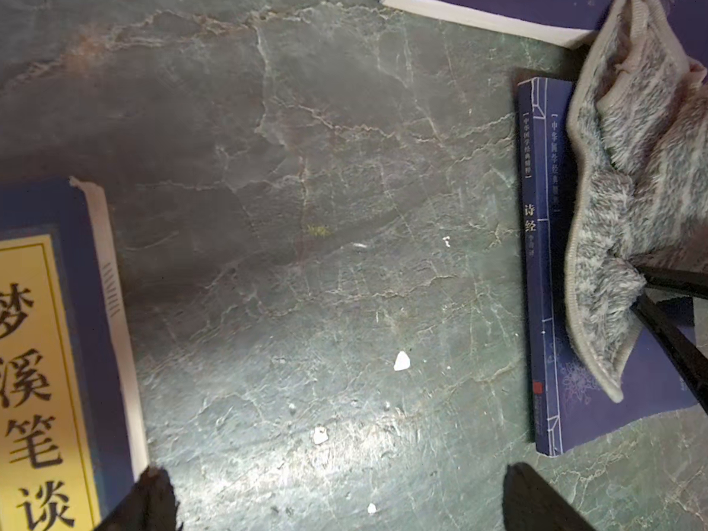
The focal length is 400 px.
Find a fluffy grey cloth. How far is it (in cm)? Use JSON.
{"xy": [659, 127], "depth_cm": 21.8}
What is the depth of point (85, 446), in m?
0.12
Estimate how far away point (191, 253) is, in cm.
15.1
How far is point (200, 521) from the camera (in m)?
0.15
